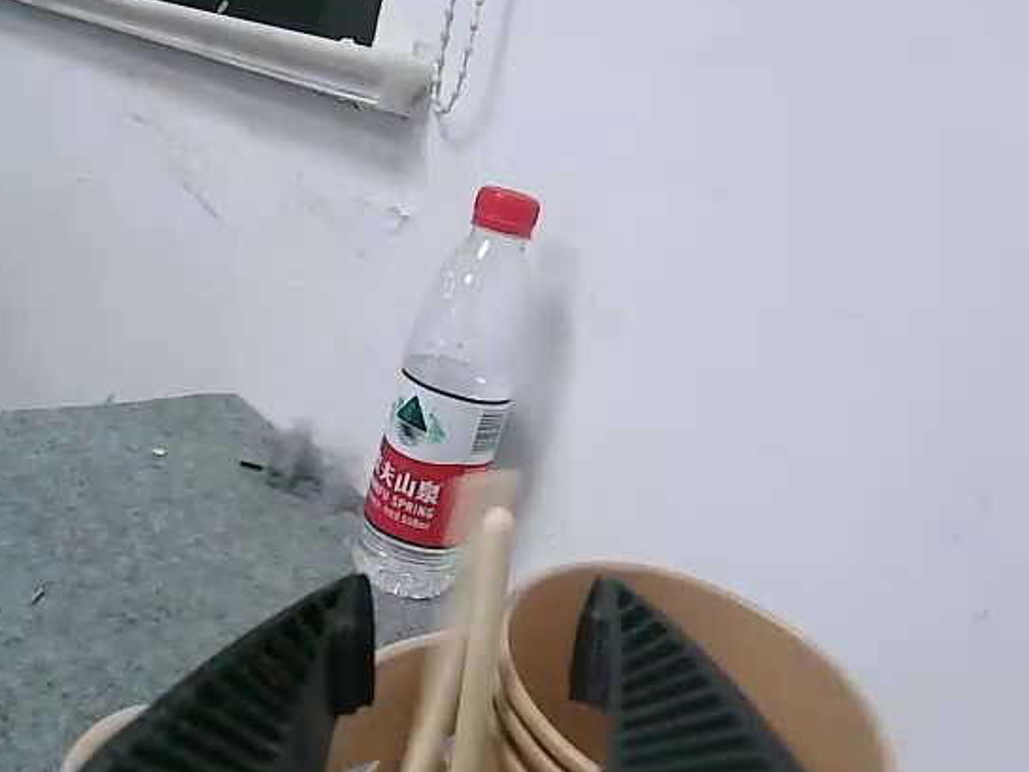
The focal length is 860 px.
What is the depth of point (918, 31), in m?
0.33
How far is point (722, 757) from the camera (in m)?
0.09
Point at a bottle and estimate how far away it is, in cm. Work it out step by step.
Pixel: (455, 408)
Opposite edges: (398, 596), (509, 190)
Apparent size = sqrt((509 - 398)**2 + (596 - 190)**2) = 421 px
True size ~ 21.4 cm
Depth = focal length * true size / apparent size = 860 * 21.4 / 421 = 43.7 cm
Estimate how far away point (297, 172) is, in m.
0.56
